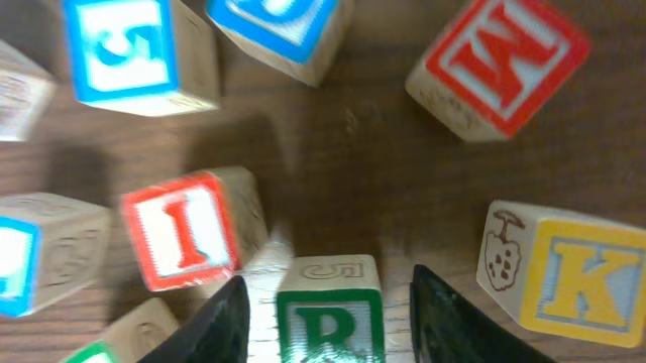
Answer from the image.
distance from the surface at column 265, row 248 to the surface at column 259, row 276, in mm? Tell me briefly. Around 11 mm, point to point.
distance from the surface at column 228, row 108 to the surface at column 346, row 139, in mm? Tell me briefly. Around 45 mm, point to point.
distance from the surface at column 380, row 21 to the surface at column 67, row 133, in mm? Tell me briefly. Around 126 mm, point to point.
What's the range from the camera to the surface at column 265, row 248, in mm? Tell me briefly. Estimated at 122 mm.
